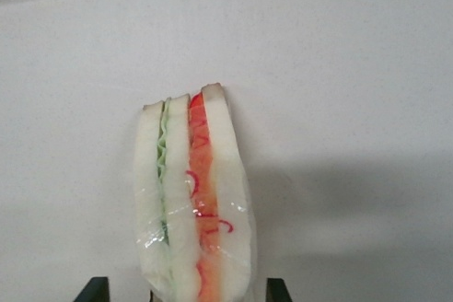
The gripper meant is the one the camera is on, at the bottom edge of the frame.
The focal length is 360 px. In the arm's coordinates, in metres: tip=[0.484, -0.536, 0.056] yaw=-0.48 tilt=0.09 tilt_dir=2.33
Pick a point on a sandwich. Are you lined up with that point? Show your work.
Sandwich: at (194, 245)
Where the gripper would land: (189, 290)
Offset right in the picture ≈ 0.006 m
Offset up in the picture ≈ 0.028 m
Picture right, in the arm's axes = (cos(yaw), sin(yaw)) = (cos(-0.48), sin(-0.48)) = (0.887, -0.462)
Picture up, in the arm's axes = (-sin(yaw), cos(yaw)) = (0.462, 0.887)
Move = offset right × picture right + offset up × picture up = 0.006 × (0.887, -0.462) + 0.028 × (0.462, 0.887) = (0.018, 0.022) m
Target = tip + move = (0.484, -0.536) + (0.018, 0.022) = (0.502, -0.514) m
Length of the move = √(0.018² + 0.022²) = 0.028 m
Lined up (within 0.02 m)? 0.028 ≥ 0.02, so no
